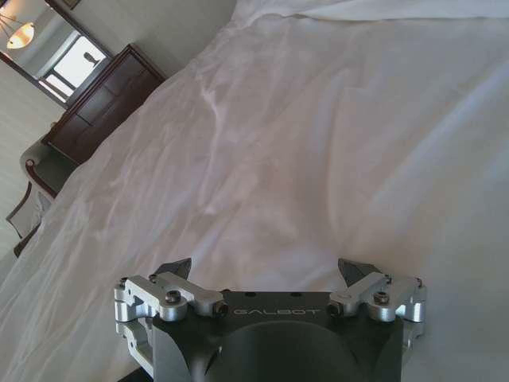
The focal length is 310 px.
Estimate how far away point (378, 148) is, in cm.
23.0
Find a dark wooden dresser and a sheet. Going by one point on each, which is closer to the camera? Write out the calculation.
Dark wooden dresser: at (119, 91), depth: about 268.9 cm
Sheet: at (313, 141), depth: about 28.5 cm
Compare the depths: 28.5 < 268.9
Closer to the camera: sheet
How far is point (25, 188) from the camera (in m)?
3.31
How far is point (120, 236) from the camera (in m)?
0.49
